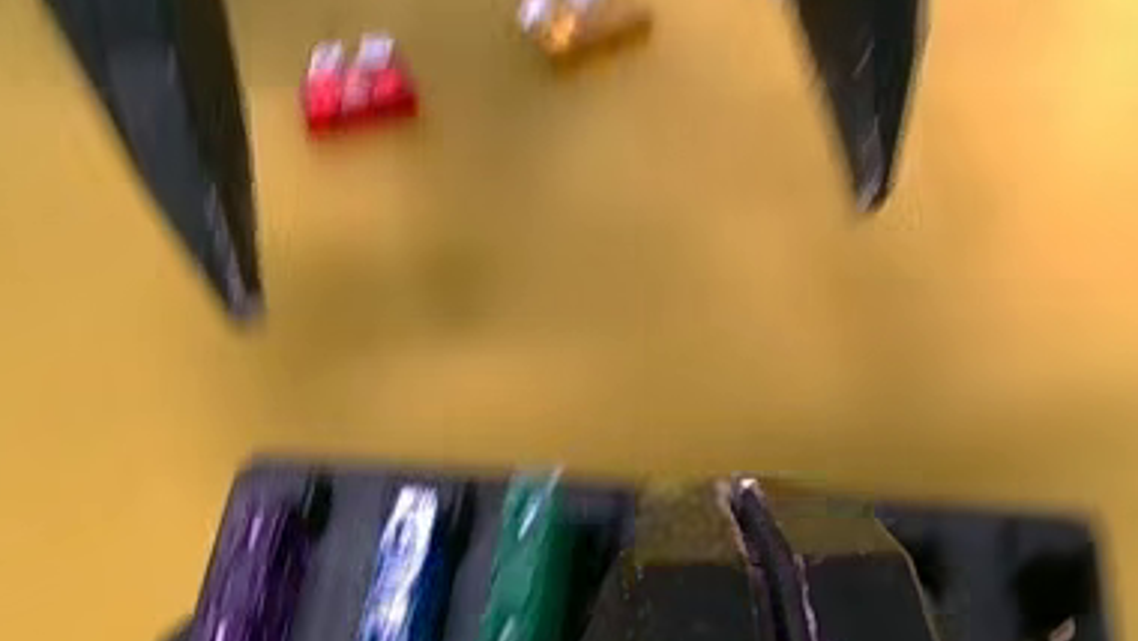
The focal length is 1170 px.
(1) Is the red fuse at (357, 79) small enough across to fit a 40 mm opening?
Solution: yes
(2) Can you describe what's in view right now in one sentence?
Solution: Between two dark pointed gripper fingers, I see a small red piece and a small amber piece on a yellowish surface, with a dark holder carrying purple, blue and green items along the bottom.
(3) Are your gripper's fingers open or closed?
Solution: They're open, with a wide gap between them.
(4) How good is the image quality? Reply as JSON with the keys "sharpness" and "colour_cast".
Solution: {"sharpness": "blurry", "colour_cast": "warm yellow"}
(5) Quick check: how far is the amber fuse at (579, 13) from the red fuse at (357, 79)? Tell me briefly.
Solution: Somewhere around 41 mm.
